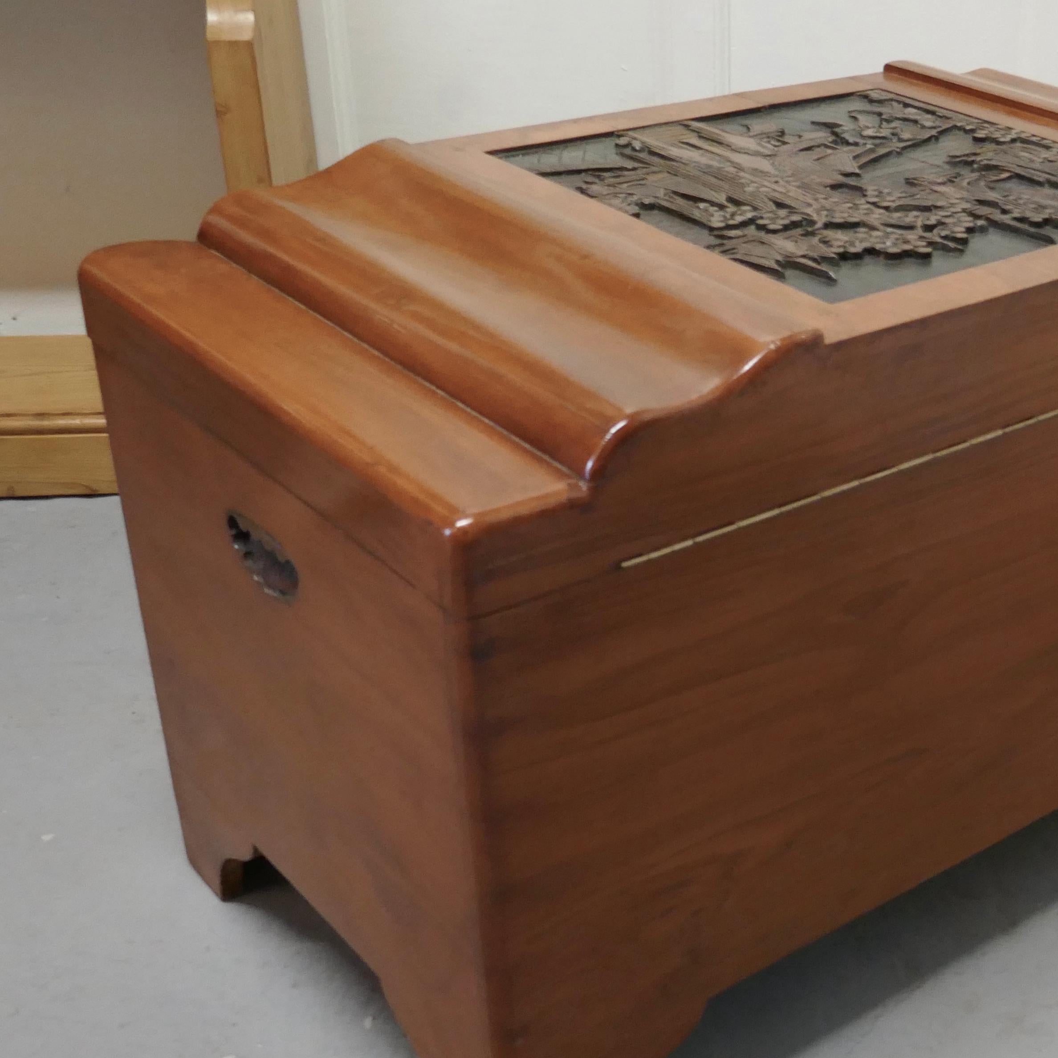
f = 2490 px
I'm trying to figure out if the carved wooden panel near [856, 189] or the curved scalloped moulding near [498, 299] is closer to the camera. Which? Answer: The curved scalloped moulding.
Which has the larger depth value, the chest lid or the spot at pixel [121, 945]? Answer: The spot at pixel [121, 945].
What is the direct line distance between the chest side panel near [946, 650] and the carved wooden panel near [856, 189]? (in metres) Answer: 0.37 m.
